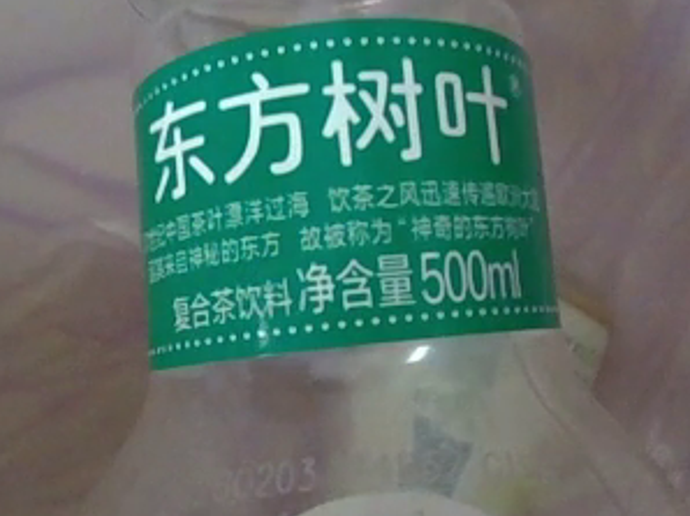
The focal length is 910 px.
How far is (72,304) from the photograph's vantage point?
0.323m

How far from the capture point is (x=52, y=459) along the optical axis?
310 mm

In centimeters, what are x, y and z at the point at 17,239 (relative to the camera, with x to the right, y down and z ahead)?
(-11.8, -0.6, 33.1)

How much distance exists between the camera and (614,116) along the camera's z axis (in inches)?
12.61

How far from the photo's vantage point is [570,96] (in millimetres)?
324

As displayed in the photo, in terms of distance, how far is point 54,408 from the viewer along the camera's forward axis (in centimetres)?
31.4

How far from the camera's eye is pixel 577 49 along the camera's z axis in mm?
328

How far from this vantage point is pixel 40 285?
32.6cm

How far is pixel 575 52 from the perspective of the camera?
32.8 centimetres

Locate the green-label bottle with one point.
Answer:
(348, 209)

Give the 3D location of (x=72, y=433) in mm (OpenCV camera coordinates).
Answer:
(-94, 61, 311)
